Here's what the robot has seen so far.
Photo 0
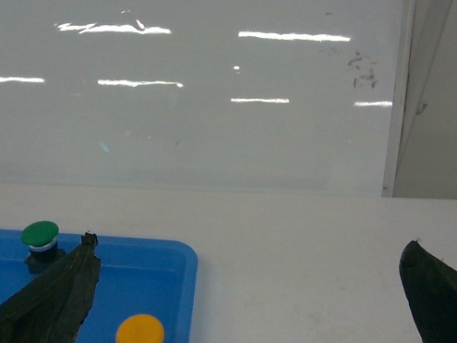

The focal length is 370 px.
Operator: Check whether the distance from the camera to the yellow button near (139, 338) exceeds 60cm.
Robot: no
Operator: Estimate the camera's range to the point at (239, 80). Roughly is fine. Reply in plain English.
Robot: I'd estimate 60cm.
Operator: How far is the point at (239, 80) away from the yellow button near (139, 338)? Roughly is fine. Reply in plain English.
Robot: I get 43cm.
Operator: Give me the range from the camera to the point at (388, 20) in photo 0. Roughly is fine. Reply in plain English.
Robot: It's about 60cm away.
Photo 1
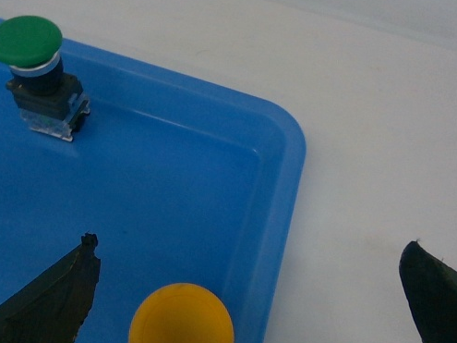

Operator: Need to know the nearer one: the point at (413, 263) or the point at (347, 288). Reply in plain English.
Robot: the point at (413, 263)
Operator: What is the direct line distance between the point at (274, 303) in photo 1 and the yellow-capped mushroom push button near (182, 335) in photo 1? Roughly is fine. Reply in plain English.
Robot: Looks like 10cm.
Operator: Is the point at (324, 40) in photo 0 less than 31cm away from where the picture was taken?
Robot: no
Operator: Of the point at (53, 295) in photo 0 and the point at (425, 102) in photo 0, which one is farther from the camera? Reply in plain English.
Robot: The farther one is the point at (425, 102) in photo 0.
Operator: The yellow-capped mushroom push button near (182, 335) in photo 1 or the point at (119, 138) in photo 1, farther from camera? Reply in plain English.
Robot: It would be the point at (119, 138) in photo 1.
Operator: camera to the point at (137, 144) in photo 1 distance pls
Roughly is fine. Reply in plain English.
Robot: Estimated at 26cm.
